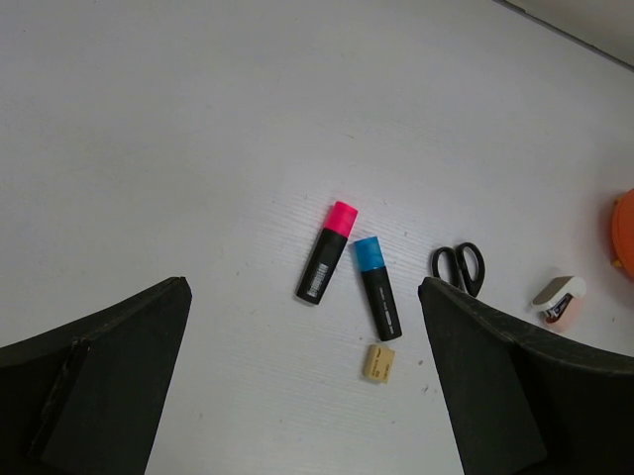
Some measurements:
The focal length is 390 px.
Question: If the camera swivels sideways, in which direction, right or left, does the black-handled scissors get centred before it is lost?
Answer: right

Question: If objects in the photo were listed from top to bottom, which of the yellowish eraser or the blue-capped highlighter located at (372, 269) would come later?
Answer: the yellowish eraser

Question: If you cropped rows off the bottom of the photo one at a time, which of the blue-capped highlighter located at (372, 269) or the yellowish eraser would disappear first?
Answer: the yellowish eraser

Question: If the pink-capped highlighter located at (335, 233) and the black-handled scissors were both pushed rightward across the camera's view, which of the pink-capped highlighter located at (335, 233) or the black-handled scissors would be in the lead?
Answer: the black-handled scissors

